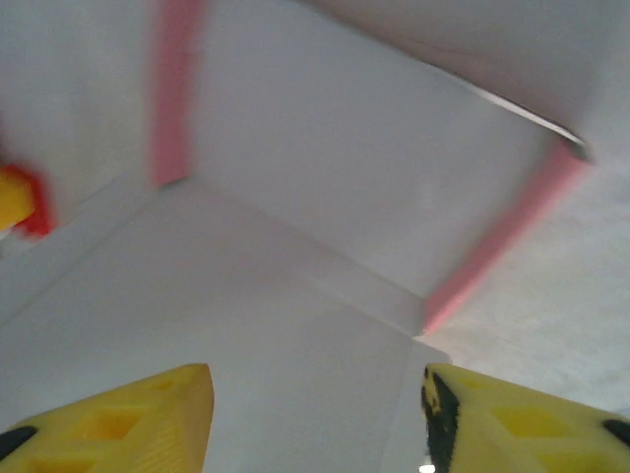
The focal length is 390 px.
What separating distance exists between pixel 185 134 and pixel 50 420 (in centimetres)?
21.4

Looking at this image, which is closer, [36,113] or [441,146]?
[441,146]

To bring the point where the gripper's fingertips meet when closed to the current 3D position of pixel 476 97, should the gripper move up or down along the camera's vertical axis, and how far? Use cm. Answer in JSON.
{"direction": "up", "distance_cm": 10.1}

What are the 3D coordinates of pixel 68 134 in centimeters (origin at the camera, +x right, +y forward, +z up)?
(-18.5, 29.3, 7.9)

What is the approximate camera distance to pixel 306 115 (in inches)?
8.47

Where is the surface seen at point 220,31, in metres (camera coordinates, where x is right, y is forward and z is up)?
(-0.049, 0.207, 0.111)

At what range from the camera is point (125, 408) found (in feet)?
0.233

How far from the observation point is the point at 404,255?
0.241m

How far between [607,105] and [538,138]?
27 millimetres

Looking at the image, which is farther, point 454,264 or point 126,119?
point 126,119

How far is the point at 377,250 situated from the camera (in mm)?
247

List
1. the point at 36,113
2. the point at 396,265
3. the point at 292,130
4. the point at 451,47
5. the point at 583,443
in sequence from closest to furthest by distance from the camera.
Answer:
the point at 583,443 < the point at 451,47 < the point at 292,130 < the point at 396,265 < the point at 36,113

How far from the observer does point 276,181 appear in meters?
0.247

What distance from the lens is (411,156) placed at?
20.5cm

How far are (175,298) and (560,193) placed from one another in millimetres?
206

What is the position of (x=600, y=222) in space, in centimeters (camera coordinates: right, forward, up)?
(14.3, 18.9, 0.8)

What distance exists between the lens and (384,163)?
21.4cm

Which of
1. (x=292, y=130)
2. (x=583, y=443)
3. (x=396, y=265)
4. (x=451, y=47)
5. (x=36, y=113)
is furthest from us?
(x=36, y=113)

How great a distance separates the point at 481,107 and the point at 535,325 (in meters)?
0.138

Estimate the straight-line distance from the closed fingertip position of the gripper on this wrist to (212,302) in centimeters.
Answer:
13.8

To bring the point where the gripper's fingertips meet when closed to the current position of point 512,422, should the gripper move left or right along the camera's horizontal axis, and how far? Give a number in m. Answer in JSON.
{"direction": "right", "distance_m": 0.035}

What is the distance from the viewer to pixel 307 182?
0.783ft

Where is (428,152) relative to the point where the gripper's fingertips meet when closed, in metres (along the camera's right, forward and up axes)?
(0.060, 0.109, 0.080)

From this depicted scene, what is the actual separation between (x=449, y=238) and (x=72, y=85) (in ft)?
0.888

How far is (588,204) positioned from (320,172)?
0.455 feet

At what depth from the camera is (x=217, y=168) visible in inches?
10.19
